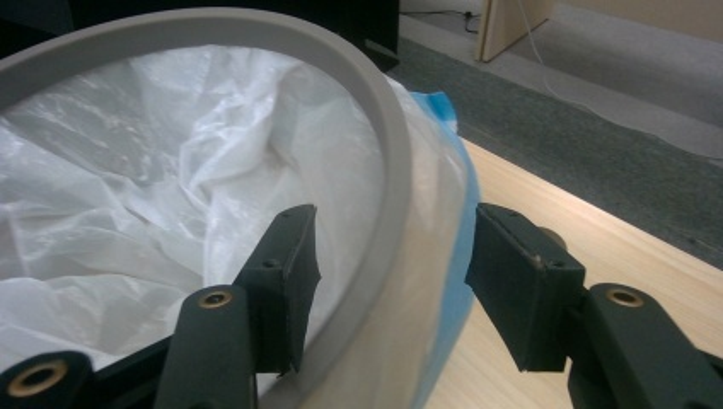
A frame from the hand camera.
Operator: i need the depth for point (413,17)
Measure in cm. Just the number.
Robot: 205.4
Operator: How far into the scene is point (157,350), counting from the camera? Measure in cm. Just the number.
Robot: 6.1
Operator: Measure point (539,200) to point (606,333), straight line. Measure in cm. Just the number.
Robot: 39.9
